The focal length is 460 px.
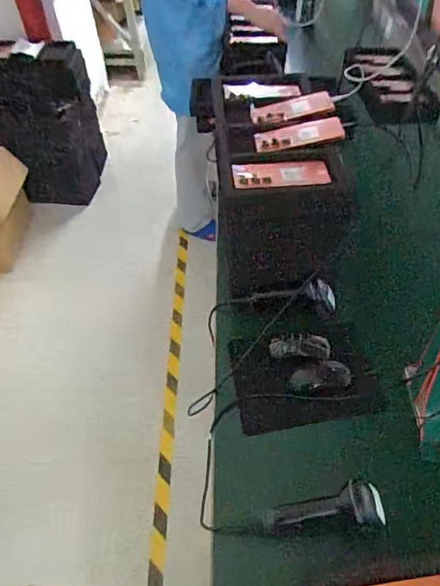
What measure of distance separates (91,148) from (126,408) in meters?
1.276

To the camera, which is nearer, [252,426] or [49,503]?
[252,426]

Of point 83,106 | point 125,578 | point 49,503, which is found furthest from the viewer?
point 83,106

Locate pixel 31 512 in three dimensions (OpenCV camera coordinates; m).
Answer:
(-0.551, 0.674, 1.437)

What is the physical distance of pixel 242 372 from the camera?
83.3 cm

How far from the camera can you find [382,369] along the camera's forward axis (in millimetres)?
747

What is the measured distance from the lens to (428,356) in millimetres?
707

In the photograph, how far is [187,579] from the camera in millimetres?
1226

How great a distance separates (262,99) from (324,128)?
25.1 centimetres

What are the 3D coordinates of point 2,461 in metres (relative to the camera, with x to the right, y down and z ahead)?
(-0.670, 0.550, 1.548)

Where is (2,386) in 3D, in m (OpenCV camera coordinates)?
(-0.731, 0.344, 1.726)

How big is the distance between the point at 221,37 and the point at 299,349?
1.345 meters

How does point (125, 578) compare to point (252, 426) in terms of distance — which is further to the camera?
point (125, 578)

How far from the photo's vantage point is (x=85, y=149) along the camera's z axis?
2322 millimetres

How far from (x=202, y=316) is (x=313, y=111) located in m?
1.062

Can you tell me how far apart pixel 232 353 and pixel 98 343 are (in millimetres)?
1133

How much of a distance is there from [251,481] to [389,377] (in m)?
0.283

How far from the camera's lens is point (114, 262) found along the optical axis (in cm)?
216.7

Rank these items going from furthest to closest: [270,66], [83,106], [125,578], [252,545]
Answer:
[83,106]
[270,66]
[125,578]
[252,545]

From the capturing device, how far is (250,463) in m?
0.704

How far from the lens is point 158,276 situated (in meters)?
2.098

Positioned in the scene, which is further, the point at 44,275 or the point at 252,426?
the point at 44,275

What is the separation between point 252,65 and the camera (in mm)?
1781
